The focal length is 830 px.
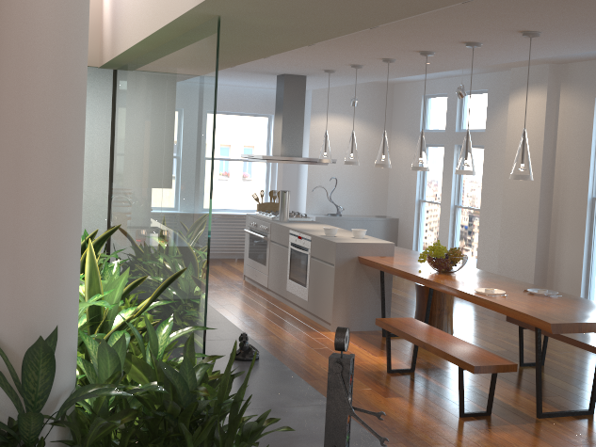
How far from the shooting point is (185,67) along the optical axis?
453 cm

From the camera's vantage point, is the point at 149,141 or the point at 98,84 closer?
the point at 149,141

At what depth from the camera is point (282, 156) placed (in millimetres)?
9546

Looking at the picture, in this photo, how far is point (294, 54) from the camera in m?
7.57

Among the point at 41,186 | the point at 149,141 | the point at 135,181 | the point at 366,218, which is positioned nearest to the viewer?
the point at 41,186

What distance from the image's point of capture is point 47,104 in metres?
2.94

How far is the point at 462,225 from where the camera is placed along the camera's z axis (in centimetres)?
1068

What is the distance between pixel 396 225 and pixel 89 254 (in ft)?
27.5

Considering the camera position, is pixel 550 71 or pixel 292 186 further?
pixel 292 186

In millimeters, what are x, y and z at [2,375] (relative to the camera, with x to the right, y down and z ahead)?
(-1054, 540, 3012)

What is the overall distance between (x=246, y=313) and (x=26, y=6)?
5717 millimetres

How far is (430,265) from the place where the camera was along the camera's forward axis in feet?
22.7

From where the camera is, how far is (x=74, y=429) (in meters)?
3.03

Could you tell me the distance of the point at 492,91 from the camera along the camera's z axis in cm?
993

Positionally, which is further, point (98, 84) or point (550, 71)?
point (550, 71)

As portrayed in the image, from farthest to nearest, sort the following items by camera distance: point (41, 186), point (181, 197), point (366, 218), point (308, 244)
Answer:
1. point (366, 218)
2. point (308, 244)
3. point (181, 197)
4. point (41, 186)

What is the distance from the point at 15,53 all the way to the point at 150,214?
103 inches

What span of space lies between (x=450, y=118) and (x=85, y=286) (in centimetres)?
758

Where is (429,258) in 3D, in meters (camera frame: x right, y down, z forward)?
(1.09, 0.29, 6.88)

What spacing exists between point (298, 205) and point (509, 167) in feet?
12.7

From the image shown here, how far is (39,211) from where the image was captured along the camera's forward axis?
297cm

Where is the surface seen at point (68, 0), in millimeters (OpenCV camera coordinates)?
(-810, -788, 2942)

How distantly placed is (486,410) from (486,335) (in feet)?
8.23
